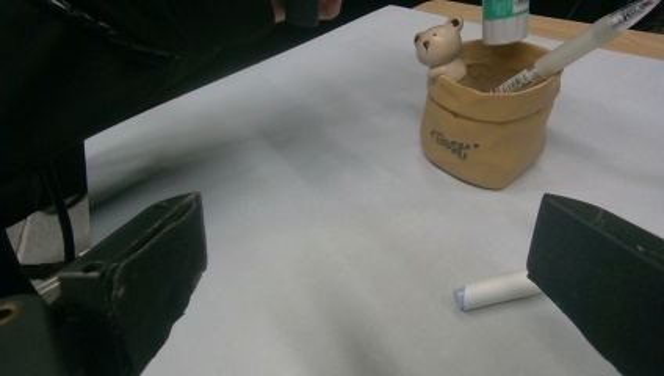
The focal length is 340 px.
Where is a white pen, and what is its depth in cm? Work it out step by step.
Location: (501, 289)
Endpoints: (493, 277), (499, 301)
Span in pixels = √((499 − 493)² + (301 − 277)²) = 25 px
Actual span ≈ 1.3 cm
Depth = focal length × actual span ÷ span in pixels = 340 × 1.3 ÷ 25 = 17.7 cm
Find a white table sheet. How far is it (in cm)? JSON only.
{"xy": [351, 232], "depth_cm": 23.7}
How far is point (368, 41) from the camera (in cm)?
47.4
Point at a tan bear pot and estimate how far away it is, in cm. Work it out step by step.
Location: (483, 129)
Endpoints: (428, 94), (546, 126)
Span in pixels = √((546 − 428)² + (126 − 94)²) = 122 px
Actual span ≈ 7.5 cm
Depth = focal length × actual span ÷ span in pixels = 340 × 7.5 ÷ 122 = 20.9 cm
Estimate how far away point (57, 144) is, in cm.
23.0
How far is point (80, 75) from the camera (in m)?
0.215
